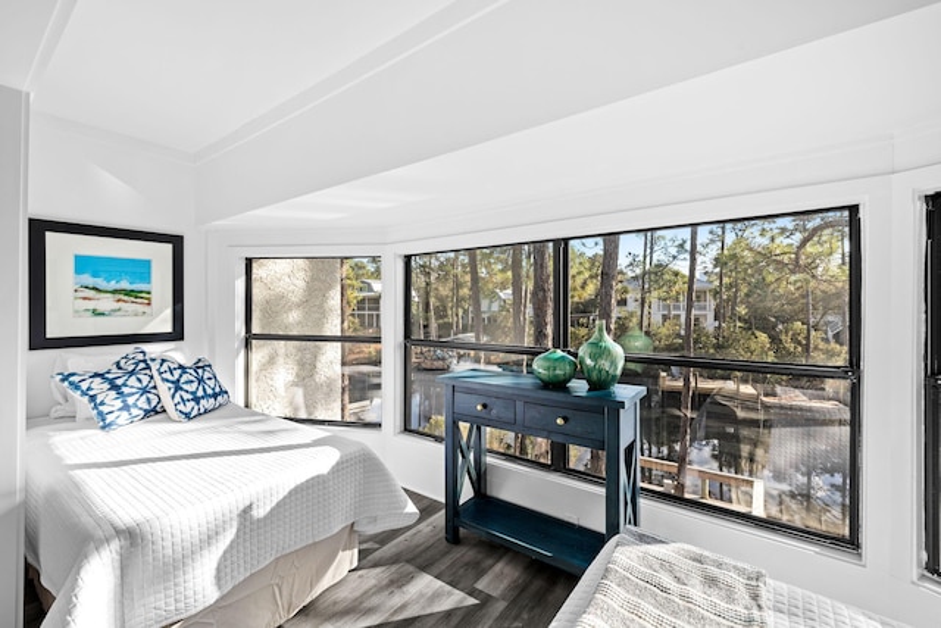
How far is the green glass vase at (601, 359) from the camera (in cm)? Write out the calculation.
Edges: (601, 320), (601, 390)
True size ≈ 33.3 cm
Apparent size = 390 - 320 = 70 px
Focal length ≈ 440 px
Distance from the camera = focal length * true size / apparent size = 440 * 33.3 / 70 = 209.3 cm
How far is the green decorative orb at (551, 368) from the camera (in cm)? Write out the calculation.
Edges: (531, 367), (578, 367)
True size ≈ 22.8 cm
Apparent size = 578 - 531 = 47 px
Distance from the camera = focal length * true size / apparent size = 440 * 22.8 / 47 = 213.4 cm
